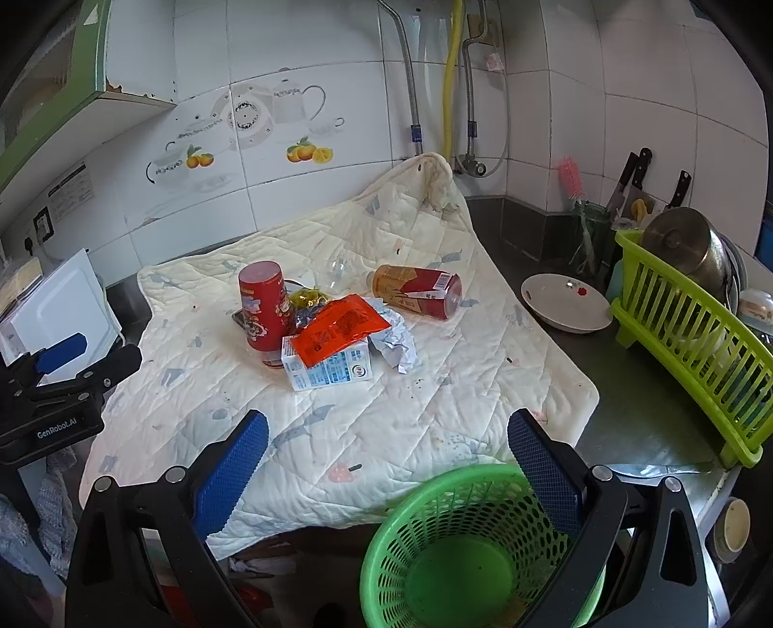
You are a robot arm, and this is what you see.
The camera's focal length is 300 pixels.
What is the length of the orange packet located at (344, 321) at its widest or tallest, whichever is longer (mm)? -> roughly 108 mm
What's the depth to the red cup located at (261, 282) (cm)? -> roughly 32.8 cm
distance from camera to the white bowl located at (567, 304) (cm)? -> roughly 48.9 cm
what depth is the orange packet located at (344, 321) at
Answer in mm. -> roughly 357 mm
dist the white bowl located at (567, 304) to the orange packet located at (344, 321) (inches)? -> roughly 16.5 in
